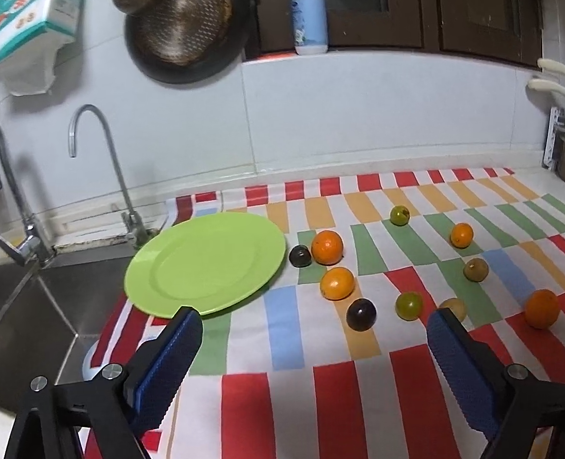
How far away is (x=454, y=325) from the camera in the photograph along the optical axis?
86 millimetres

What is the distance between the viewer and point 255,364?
24.7cm

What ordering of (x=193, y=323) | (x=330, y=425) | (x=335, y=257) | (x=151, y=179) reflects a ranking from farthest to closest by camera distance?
(x=151, y=179), (x=335, y=257), (x=330, y=425), (x=193, y=323)

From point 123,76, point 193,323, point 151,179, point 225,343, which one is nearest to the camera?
point 193,323

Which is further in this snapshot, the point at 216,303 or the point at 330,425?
the point at 216,303

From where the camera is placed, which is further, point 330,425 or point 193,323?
point 330,425

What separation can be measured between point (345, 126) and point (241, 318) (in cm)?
38.6

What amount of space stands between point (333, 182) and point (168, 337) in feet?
1.583

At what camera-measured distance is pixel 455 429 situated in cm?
15.6

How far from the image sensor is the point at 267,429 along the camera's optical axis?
0.625ft

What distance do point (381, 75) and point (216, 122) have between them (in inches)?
12.12

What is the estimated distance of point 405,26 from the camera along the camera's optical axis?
0.467 metres

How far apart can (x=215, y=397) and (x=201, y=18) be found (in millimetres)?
491

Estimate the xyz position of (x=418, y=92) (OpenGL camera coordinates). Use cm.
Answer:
(25.1, 26.1, -47.9)

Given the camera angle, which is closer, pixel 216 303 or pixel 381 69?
pixel 216 303

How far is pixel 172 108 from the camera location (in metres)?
0.476

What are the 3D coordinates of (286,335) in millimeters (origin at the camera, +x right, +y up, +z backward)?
(2, -101, -271)

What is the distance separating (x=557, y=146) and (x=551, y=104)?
0.378 ft

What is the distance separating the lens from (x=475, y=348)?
0.071 meters

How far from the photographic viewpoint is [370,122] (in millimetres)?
508

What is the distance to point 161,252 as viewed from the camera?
0.411m

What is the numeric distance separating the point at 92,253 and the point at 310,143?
18.48 inches

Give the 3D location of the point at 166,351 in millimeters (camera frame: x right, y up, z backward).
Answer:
(-37, -38, -83)
